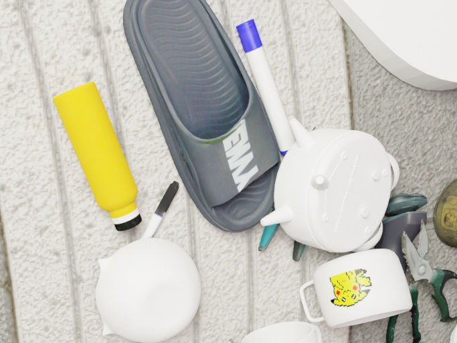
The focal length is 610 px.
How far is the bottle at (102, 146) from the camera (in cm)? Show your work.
Opposite edges: (71, 89), (130, 229)
Actual size: about 14.8 cm
Apparent size = sqrt((130 - 71)^2 + (229 - 89)^2) = 152 px
Distance from the camera = focal length * actual size / apparent size = 610 * 14.8 / 152 = 59.4 cm
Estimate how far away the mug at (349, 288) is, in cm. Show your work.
Opposite edges: (300, 300), (405, 275)
Actual size: about 12.0 cm
Apparent size = sqrt((405 - 300)^2 + (300 - 275)^2) = 108 px
Distance from the camera = focal length * actual size / apparent size = 610 * 12.0 / 108 = 67.8 cm
